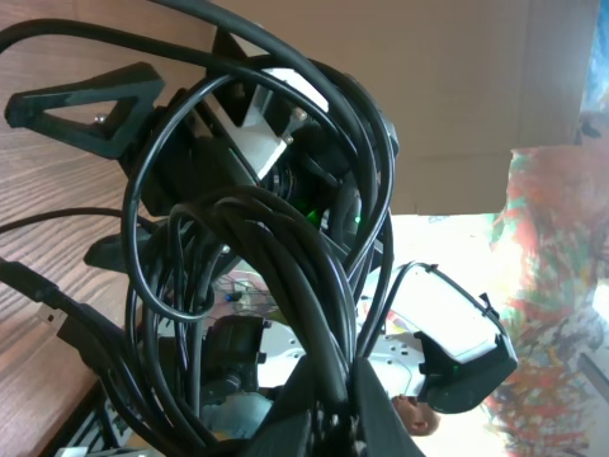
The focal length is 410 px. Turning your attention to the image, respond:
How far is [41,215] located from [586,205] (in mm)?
2878

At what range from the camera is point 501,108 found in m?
0.879

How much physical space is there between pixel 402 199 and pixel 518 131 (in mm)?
302

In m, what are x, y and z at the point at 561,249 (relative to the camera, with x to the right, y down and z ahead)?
(1.676, 0.136, 2.544)

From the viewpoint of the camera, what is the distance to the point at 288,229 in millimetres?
102

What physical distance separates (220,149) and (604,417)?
3.846 m

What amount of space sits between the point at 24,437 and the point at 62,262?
15.1cm

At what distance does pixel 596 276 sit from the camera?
257.5 cm

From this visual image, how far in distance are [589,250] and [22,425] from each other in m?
3.016

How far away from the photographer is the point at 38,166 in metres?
0.382

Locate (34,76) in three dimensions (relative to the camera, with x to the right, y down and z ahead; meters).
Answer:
(-0.236, -0.134, 0.379)

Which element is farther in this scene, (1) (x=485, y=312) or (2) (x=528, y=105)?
(2) (x=528, y=105)

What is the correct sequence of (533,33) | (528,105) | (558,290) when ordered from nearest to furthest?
(533,33) < (528,105) < (558,290)

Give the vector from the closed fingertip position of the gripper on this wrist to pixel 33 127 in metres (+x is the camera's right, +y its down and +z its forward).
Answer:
(-0.143, -0.085, 0.123)

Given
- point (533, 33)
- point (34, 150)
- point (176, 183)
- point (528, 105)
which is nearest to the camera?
point (176, 183)

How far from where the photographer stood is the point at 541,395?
9.555ft

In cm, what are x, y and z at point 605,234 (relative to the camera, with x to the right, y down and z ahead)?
(194.1, 3.6, 248.3)

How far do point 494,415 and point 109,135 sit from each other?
349.6cm

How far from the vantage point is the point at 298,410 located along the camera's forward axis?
0.066m

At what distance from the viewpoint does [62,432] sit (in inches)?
15.67

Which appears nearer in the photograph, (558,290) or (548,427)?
(558,290)

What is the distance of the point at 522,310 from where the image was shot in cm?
269.6

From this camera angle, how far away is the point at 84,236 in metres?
0.443

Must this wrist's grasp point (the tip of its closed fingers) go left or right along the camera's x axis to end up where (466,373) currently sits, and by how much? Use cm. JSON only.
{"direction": "right", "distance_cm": 17.3}

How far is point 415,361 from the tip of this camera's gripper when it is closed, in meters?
0.414

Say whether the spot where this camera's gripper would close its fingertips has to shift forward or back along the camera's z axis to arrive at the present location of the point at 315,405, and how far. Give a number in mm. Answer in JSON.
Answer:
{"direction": "back", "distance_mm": 22}

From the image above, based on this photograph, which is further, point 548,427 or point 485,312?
point 548,427
